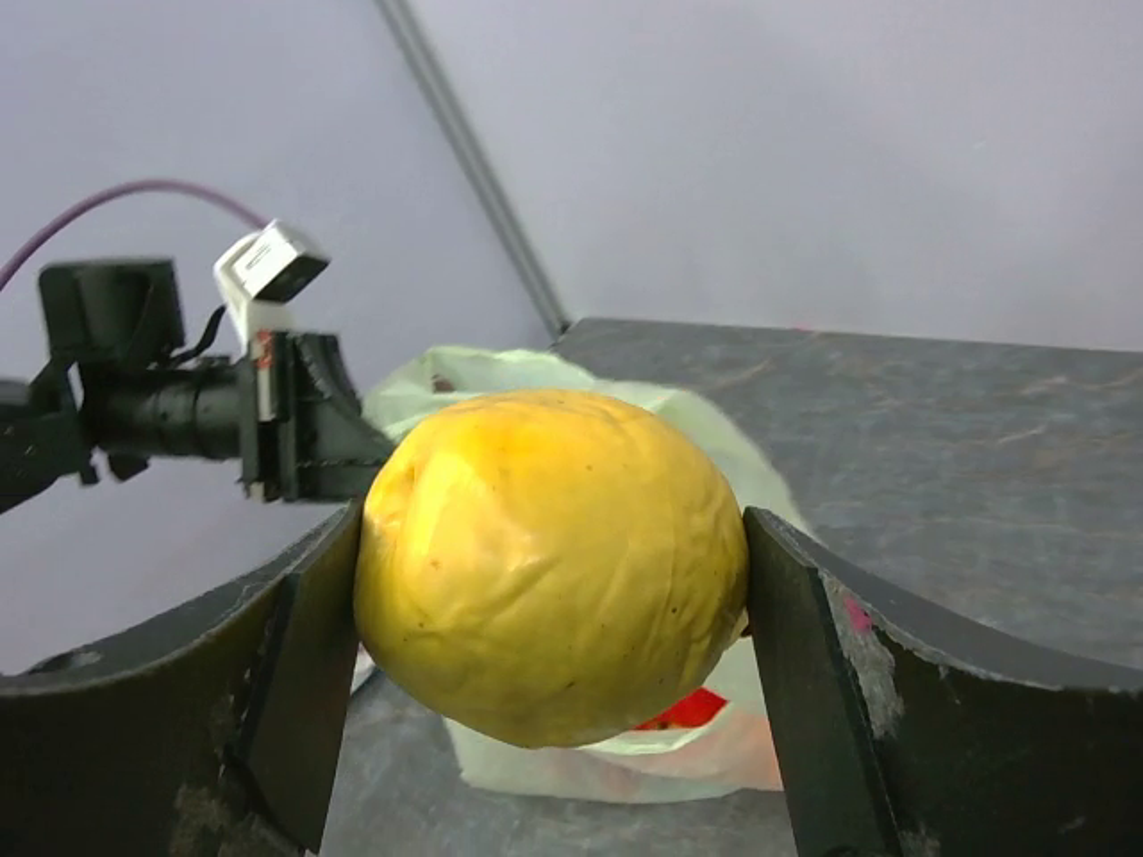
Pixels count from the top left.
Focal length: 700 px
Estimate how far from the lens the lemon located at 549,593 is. 0.110 metres
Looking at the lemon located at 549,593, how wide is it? 0.071 metres
